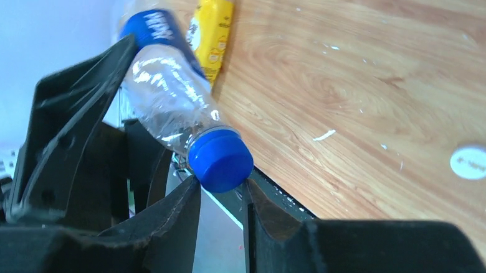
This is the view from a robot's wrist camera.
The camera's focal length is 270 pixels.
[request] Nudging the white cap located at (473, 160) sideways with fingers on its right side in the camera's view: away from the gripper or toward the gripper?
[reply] toward the gripper
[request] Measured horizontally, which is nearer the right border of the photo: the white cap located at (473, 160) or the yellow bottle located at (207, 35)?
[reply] the white cap
